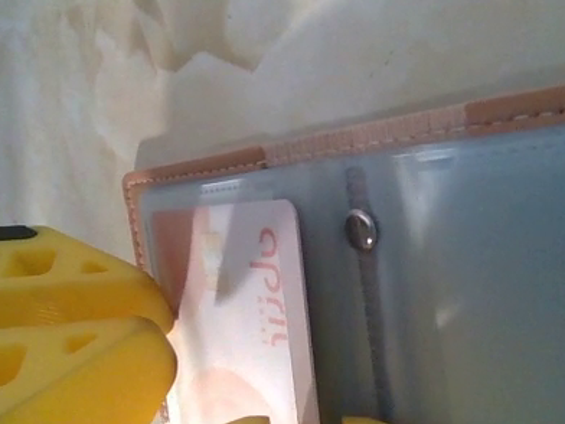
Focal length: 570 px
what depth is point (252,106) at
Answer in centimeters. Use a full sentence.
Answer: The distance from the camera to point (252,106) is 10.8 centimeters.
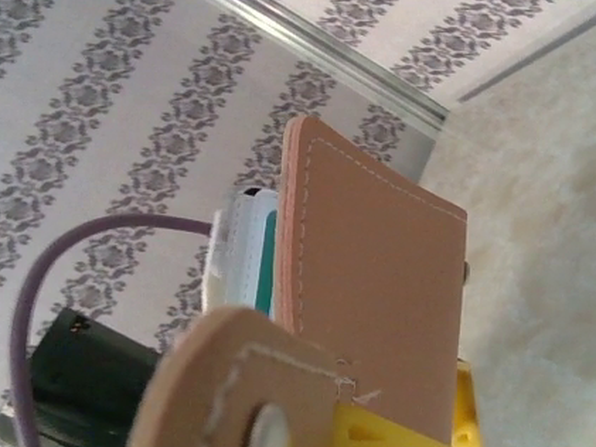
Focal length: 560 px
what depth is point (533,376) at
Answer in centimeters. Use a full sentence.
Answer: The distance from the camera to point (533,376) is 41.5 centimeters.
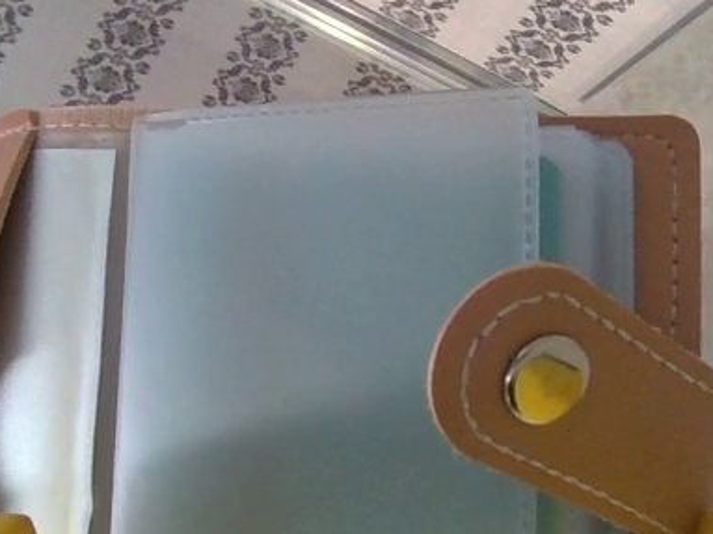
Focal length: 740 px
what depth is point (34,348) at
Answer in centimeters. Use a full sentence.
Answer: The distance from the camera to point (34,348) is 10.8 centimeters.
